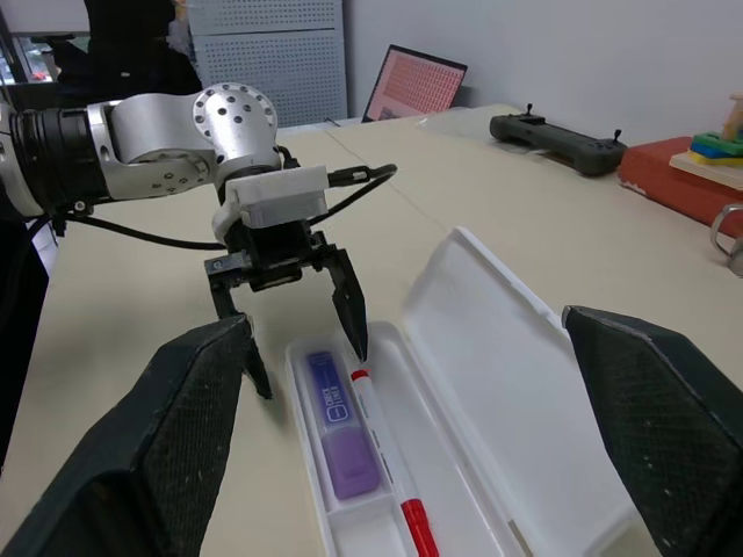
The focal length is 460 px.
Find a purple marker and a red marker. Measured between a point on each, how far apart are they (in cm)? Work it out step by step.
Purple marker: pixel (350, 457), depth ≈ 25.5 cm
Red marker: pixel (403, 487), depth ≈ 25.6 cm
Difference in the image plane ≈ 3.5 cm
Depth difference = 25.6 - 25.5 = 0.1 cm
Straight-line distance = √(difference in the image plane² + depth difference²) = √(3.5² + 0.1²) = 3.5 cm
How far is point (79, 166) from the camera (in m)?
0.279
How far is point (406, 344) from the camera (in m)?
0.351
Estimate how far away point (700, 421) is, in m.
0.061
